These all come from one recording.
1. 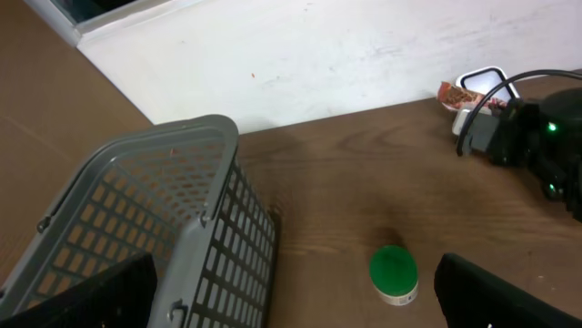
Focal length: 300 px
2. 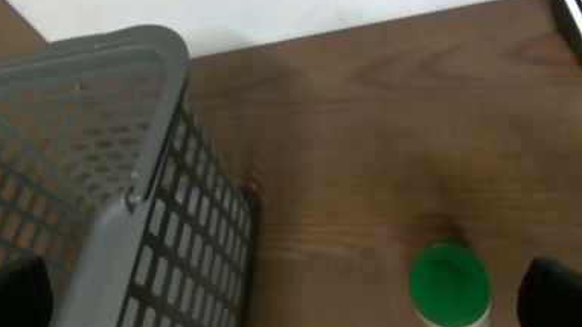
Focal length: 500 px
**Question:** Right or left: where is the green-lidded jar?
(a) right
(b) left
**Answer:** a

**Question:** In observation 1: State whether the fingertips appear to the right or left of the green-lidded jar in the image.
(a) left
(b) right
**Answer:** a

